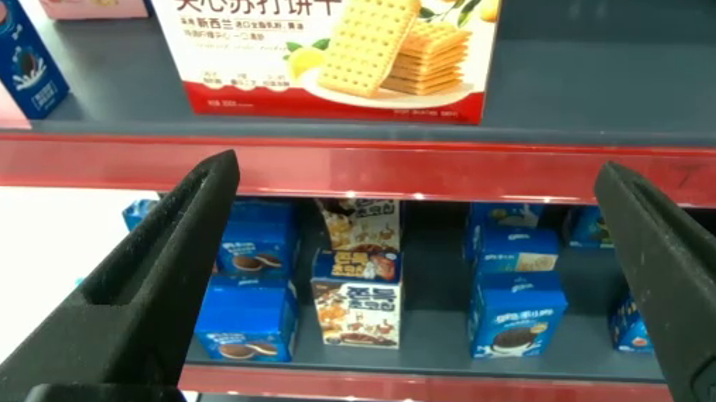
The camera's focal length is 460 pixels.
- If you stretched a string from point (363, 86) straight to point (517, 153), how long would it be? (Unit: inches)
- Approx. 4.1 inches.
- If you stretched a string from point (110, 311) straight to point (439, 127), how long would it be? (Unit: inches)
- Approx. 9.9 inches.
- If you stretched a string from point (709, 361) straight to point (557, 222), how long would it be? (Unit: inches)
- Approx. 26.9 inches.
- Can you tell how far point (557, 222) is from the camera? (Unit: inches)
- Approx. 28.3 inches.
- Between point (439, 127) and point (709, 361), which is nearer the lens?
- Point (709, 361).
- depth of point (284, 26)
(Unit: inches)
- Approx. 10.5 inches.
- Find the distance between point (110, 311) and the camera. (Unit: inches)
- Approx. 3.1 inches.
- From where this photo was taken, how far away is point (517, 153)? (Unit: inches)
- Approx. 11.5 inches.
